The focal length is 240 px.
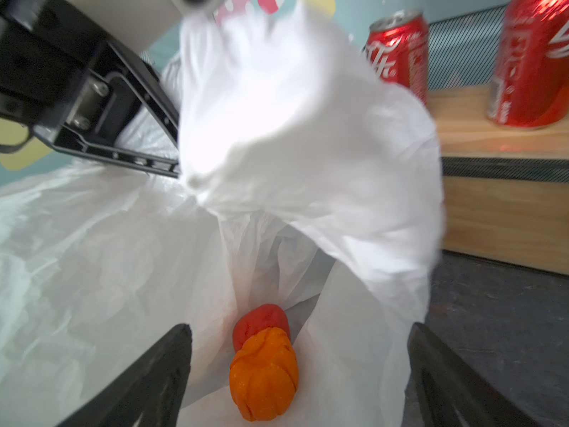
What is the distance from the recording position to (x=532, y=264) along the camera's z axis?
28.5 cm

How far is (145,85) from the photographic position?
141 mm

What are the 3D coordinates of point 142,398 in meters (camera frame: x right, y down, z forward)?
(-0.040, 0.049, 0.073)

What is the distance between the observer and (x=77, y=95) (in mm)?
141

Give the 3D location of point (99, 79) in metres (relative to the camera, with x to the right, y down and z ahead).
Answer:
(-0.106, -0.073, 0.142)

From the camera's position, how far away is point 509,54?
19.8cm

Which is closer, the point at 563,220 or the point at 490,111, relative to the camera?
the point at 490,111

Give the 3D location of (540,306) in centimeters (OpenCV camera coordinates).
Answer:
(30.1, 10.2, 26.5)

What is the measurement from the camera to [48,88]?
138 mm

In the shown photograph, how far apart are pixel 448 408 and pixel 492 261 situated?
332 millimetres

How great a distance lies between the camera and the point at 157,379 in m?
0.08

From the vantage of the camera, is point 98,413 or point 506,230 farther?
point 506,230

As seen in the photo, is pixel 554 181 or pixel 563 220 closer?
pixel 563 220

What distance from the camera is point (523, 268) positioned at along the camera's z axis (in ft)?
0.96

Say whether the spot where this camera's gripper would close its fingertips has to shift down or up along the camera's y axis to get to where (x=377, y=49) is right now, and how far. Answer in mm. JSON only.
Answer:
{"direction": "up", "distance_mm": 212}

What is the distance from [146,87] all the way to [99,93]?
2.9 cm

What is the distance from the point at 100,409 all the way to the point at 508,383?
34.6 centimetres

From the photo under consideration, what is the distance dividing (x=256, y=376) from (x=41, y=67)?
0.883 feet

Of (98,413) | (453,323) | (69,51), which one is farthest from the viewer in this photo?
(453,323)

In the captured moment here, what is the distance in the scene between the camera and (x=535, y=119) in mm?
213

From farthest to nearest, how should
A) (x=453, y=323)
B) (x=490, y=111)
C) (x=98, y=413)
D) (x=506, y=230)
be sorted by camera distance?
1. (x=506, y=230)
2. (x=453, y=323)
3. (x=490, y=111)
4. (x=98, y=413)

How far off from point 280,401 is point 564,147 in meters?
0.35

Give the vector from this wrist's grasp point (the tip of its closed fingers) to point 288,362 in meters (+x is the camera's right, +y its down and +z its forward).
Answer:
(0.000, 0.099, 0.161)

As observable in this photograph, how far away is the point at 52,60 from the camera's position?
5.16 inches

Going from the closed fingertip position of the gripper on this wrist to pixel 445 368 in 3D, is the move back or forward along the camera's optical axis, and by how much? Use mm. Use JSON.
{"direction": "back", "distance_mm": 26}

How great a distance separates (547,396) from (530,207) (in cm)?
22.9

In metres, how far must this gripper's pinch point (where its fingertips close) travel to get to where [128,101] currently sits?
0.16
